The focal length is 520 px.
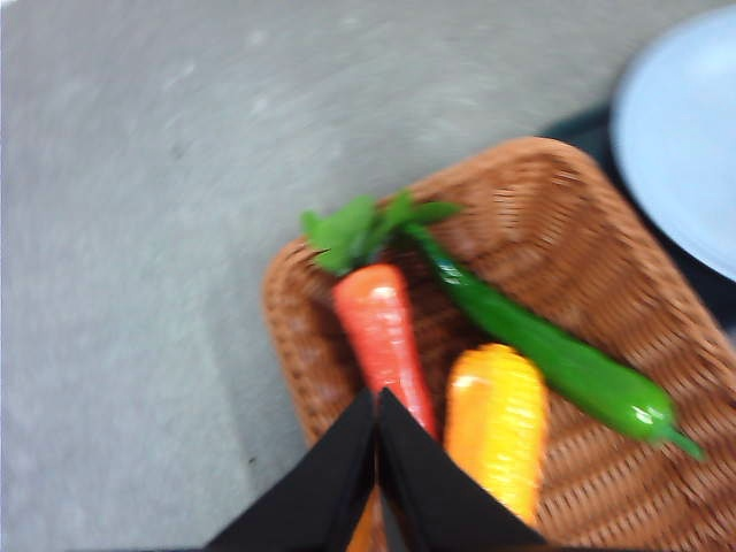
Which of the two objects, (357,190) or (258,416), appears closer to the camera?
(258,416)

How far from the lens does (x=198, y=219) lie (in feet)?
1.32

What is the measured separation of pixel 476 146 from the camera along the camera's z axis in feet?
1.25

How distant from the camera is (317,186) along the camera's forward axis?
39.2cm

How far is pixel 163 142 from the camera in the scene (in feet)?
1.44

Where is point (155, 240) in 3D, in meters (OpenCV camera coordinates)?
(-0.173, -0.026, 0.401)

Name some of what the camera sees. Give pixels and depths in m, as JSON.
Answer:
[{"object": "corn cob", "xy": [498, 424], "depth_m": 0.250}, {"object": "green pepper", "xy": [552, 357], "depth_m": 0.276}, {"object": "carrot", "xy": [380, 328], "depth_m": 0.271}]

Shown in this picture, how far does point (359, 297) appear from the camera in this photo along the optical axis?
0.27 metres

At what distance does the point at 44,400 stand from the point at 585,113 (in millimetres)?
431

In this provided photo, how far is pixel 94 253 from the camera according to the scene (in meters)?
0.41

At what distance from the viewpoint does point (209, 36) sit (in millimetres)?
476

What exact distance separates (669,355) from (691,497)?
74mm

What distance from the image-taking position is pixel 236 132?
0.43 m

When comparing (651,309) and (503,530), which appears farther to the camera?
(651,309)

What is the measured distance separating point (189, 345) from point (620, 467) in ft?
0.91

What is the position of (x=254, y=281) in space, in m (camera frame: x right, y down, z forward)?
(-0.091, 0.004, 0.372)

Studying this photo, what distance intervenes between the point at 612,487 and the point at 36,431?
0.36m

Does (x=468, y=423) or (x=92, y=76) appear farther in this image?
(x=92, y=76)
